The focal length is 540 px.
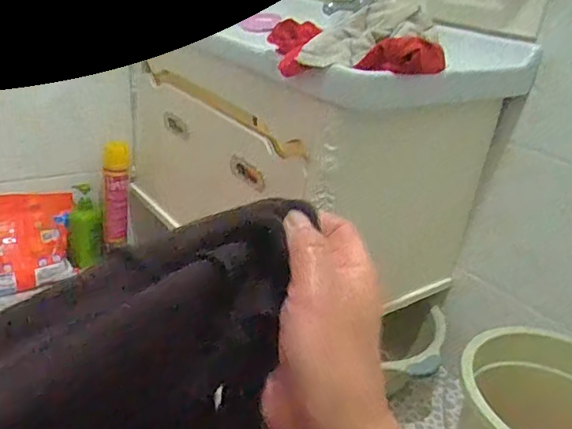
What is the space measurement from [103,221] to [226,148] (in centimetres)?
49.3

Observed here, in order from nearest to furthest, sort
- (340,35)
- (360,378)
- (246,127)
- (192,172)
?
(360,378)
(340,35)
(246,127)
(192,172)

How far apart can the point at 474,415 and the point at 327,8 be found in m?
0.839

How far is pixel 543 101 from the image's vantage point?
1051mm

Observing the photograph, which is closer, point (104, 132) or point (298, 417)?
point (298, 417)

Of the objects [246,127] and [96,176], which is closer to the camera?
[246,127]

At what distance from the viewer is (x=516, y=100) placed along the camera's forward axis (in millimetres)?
1023

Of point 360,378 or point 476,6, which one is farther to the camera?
point 476,6

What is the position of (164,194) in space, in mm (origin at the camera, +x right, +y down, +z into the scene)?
(-290, -48, 1279)

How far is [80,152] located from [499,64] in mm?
982

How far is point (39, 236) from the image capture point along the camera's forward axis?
52.26 inches

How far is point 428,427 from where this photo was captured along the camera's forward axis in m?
1.108

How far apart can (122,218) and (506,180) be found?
94.1 centimetres

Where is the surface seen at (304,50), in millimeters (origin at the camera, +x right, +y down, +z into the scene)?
(27, -237, 782)

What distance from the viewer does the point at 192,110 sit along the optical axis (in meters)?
1.132

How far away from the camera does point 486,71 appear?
3.517 ft

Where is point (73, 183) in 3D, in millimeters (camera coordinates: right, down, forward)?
(-539, -79, 1356)

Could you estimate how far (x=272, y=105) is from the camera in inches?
36.05

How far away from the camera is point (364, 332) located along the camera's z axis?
25.0 cm

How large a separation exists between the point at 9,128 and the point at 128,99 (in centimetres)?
28.9

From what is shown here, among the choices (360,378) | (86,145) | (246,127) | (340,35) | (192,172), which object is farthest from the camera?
(86,145)

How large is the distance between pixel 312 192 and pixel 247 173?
0.189 metres

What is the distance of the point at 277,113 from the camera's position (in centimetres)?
90.8
